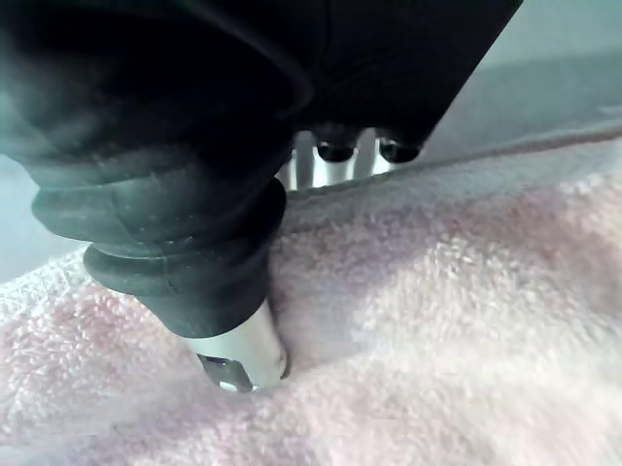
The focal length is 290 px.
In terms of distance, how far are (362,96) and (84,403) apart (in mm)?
134

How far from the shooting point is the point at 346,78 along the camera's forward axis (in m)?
0.057

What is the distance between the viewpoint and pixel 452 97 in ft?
0.237

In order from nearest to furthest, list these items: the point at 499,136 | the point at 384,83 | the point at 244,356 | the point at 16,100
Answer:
the point at 16,100
the point at 384,83
the point at 244,356
the point at 499,136

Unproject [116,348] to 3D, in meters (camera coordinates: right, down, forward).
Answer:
(-0.067, 0.037, 0.106)

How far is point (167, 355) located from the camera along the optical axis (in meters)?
0.108

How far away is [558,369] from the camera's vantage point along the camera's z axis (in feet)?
0.339

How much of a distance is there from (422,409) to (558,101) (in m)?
0.151

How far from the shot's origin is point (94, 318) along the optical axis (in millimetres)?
105

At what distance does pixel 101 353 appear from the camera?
105mm

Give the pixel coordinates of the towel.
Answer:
[437, 331]

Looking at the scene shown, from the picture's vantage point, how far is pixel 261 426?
114 millimetres

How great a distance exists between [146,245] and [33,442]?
105 millimetres

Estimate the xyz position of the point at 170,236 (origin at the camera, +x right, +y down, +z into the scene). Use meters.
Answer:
(-0.028, -0.002, 0.062)

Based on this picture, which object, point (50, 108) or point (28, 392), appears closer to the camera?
point (50, 108)

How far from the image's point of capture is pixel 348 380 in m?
0.112

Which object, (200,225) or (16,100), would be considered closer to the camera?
(16,100)

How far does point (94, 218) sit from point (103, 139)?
0.067ft
